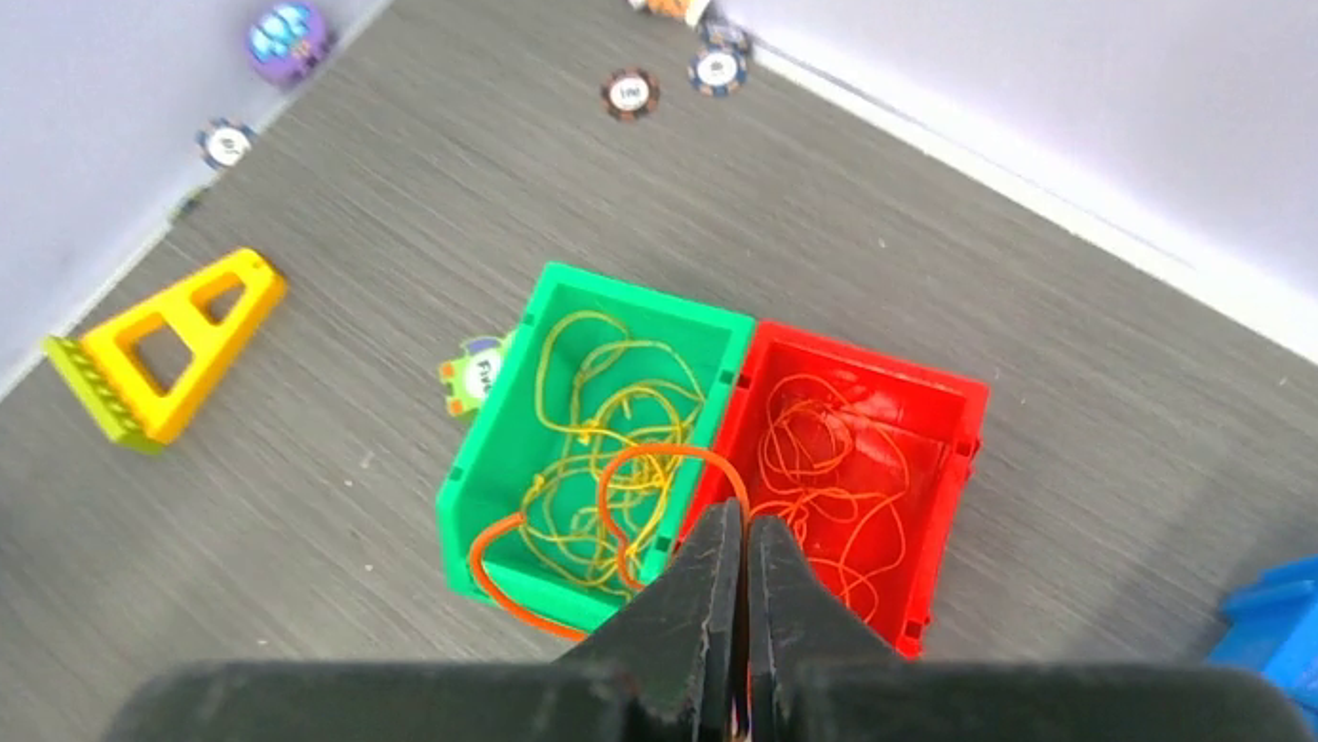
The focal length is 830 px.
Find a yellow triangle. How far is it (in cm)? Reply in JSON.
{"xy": [164, 408], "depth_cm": 51.0}
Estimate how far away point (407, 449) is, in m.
0.50
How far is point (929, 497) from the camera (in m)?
0.44
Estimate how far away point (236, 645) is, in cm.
47.6
